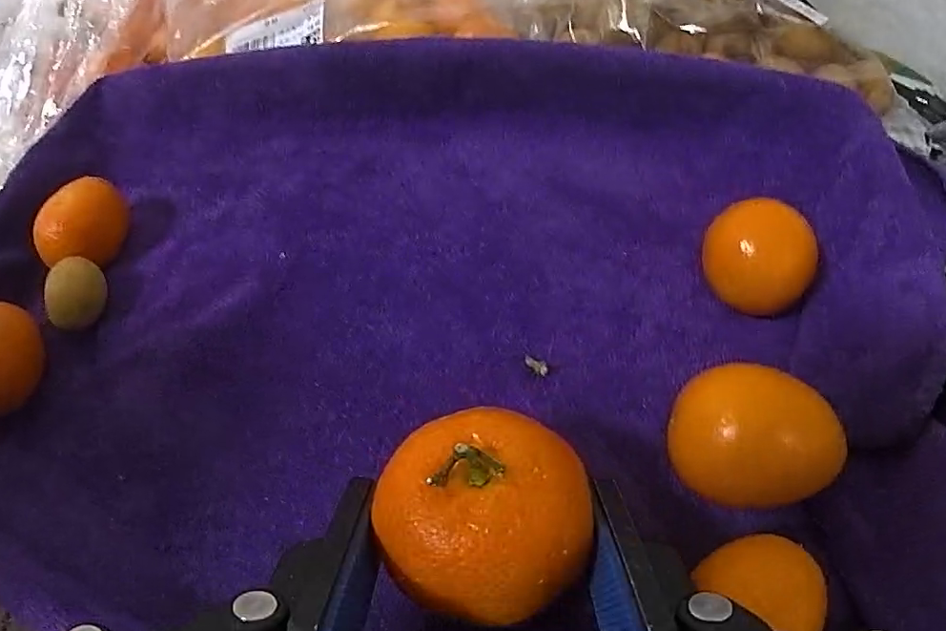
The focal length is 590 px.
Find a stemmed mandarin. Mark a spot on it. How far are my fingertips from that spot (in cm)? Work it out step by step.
Where the fingertips would meet: at (487, 508), depth ≈ 12.9 cm
Stemmed mandarin: at (483, 512), depth ≈ 9.3 cm
Forward = object depth - fingertip depth = 9.3 - 12.9 = -3.6 cm
Right of the fingertips ≈ -0.1 cm
Down from the fingertips ≈ -1.0 cm
Straight-line distance = √(forward² + right² + down²) = √((-3.6)² + (-0.1)² + (-1.0)²) = 3.7 cm
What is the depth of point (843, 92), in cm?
15.7
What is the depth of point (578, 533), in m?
0.098
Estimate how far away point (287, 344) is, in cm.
16.0
